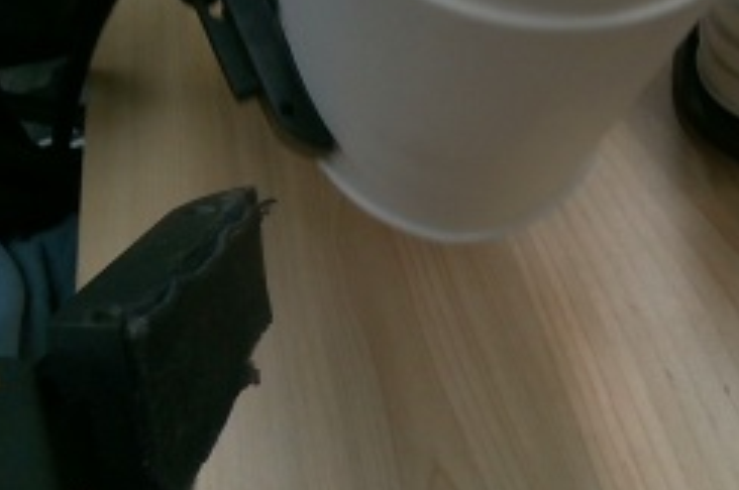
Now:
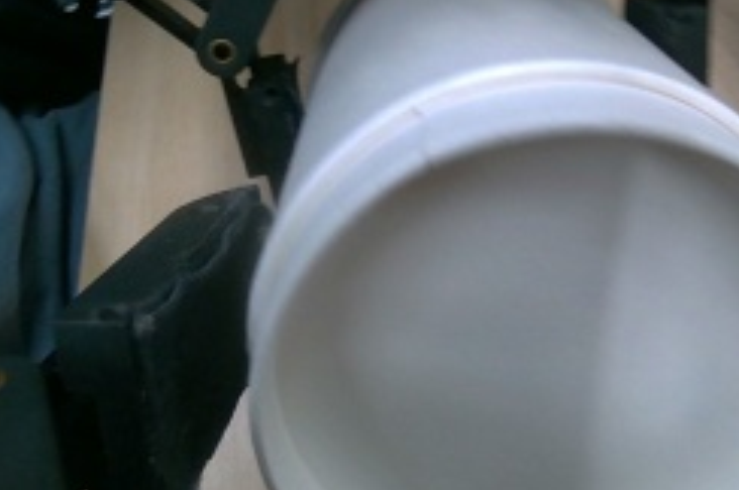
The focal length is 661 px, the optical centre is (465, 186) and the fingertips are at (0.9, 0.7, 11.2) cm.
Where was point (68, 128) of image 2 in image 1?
[52, 249]
